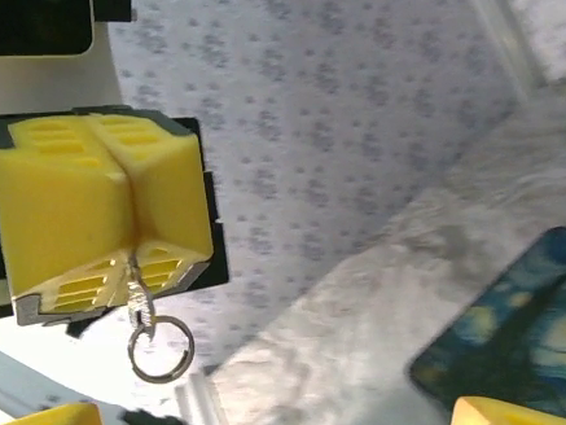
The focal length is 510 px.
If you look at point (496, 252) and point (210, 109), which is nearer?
point (496, 252)

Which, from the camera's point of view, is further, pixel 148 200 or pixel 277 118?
pixel 277 118

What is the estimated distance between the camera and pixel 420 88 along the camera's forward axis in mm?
810

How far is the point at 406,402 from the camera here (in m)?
0.468

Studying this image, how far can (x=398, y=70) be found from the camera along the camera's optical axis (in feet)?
2.609

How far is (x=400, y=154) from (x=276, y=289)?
292 millimetres

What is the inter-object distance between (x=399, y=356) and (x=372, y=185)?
347 millimetres

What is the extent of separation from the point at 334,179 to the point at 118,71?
348 mm

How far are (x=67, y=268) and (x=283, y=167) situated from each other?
0.677 metres

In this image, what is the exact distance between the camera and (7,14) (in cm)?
14.1

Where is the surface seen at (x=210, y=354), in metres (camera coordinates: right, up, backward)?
(-0.112, -0.219, -0.771)

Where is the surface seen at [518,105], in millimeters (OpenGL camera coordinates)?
(377, 171, -819)

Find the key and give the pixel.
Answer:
[134,289]

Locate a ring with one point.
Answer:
(191, 347)

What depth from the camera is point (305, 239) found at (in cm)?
78.9

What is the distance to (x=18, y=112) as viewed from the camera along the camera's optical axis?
15.4 cm

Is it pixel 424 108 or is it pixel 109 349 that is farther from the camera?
pixel 424 108

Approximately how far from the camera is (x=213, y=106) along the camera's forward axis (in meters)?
0.719

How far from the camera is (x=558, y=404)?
0.940 feet
